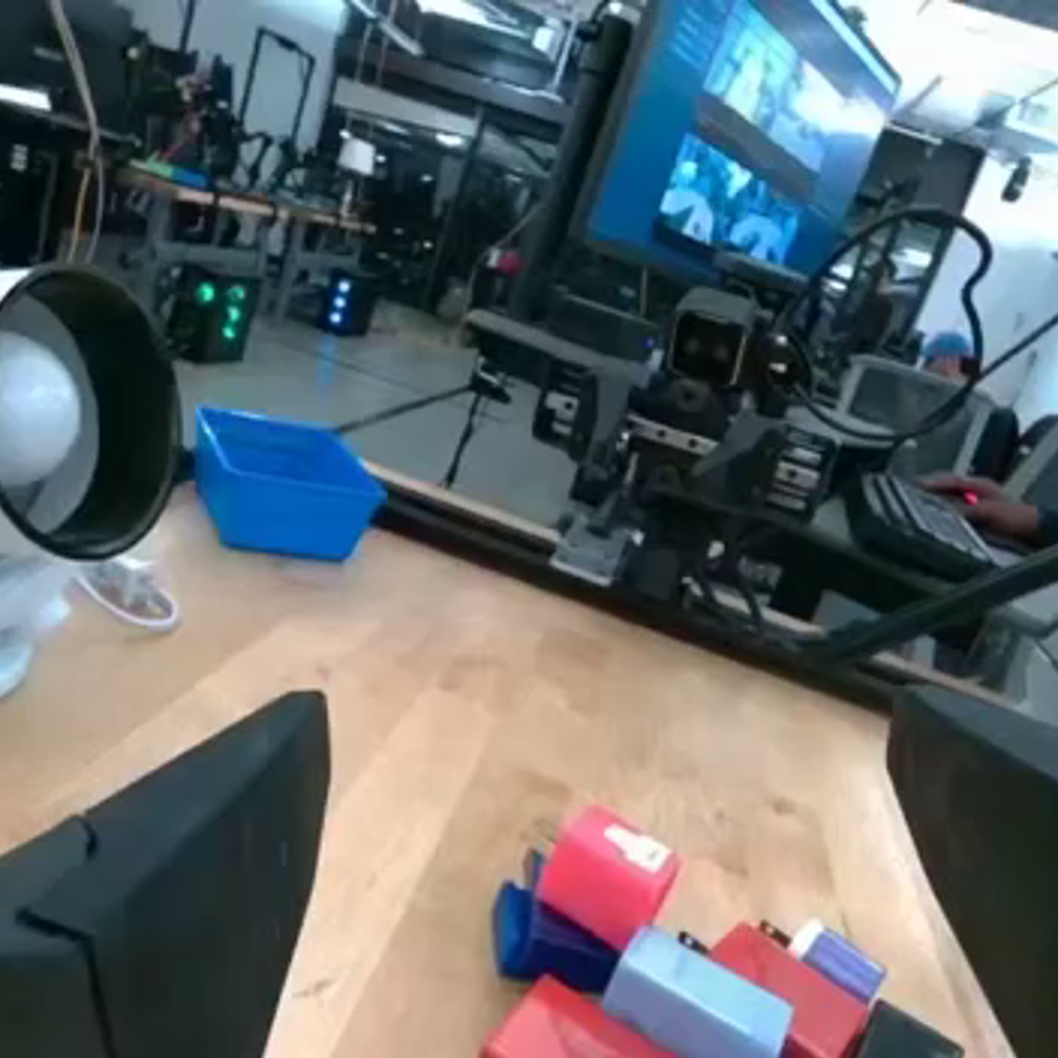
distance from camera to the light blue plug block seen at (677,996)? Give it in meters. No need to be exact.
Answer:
Somewhere near 0.30 meters.
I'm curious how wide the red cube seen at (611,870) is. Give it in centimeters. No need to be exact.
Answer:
Somewhere near 4 centimeters.
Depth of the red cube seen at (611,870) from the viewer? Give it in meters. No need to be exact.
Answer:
Roughly 0.33 meters.
